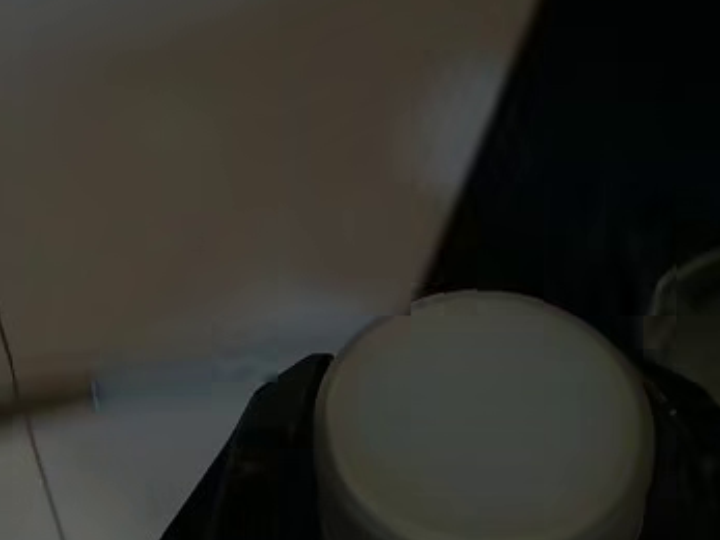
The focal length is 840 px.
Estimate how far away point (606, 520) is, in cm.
8.0
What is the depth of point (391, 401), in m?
0.088
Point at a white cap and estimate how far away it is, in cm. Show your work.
Location: (486, 439)
Opposite edges: (318, 471), (650, 471)
Size in the image = 650 - 318 = 332 px
Real size ≈ 3.3 cm
Distance = focal length * real size / size in the image = 840 * 3.3 / 332 = 8.3 cm
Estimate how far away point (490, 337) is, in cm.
9.5
